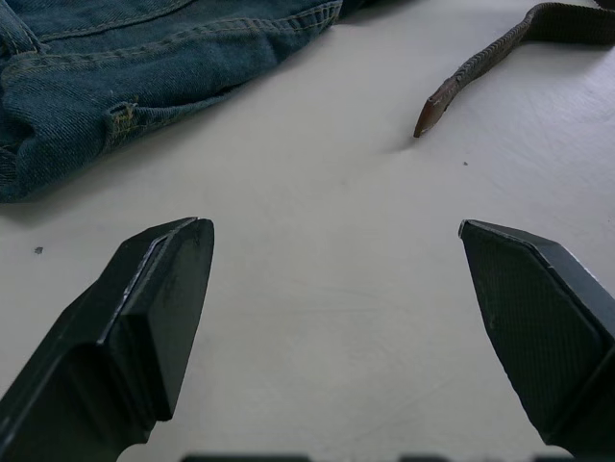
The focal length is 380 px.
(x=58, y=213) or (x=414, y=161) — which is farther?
(x=414, y=161)

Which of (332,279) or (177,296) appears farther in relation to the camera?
(332,279)

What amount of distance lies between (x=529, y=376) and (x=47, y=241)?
0.588 ft

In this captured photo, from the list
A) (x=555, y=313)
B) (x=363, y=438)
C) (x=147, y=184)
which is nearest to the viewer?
(x=555, y=313)

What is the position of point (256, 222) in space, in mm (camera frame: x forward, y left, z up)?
(181, 24, 4)

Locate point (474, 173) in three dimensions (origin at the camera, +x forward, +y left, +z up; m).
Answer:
(0.226, -0.101, 0.034)

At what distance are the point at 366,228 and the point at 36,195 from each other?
15.6 centimetres

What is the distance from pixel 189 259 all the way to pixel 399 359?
0.351 feet

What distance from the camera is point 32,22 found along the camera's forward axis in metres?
0.212

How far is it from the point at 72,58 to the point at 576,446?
0.789ft

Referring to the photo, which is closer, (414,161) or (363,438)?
(363,438)

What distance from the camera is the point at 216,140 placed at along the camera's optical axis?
8.28 inches

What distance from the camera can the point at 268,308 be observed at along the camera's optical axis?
0.512 ft

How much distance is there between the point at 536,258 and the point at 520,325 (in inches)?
0.56

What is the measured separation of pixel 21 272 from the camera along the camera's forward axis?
0.152 meters

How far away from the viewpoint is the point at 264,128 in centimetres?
22.2

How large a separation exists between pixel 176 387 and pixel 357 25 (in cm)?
31.1

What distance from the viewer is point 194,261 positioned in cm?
8.5

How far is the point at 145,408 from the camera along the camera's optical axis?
0.065 metres

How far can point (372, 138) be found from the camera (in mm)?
231

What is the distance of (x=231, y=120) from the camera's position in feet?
0.725

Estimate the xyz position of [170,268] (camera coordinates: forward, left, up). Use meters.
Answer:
(0.068, 0.025, -0.007)

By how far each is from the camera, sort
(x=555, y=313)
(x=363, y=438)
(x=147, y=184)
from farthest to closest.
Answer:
(x=147, y=184) > (x=363, y=438) > (x=555, y=313)
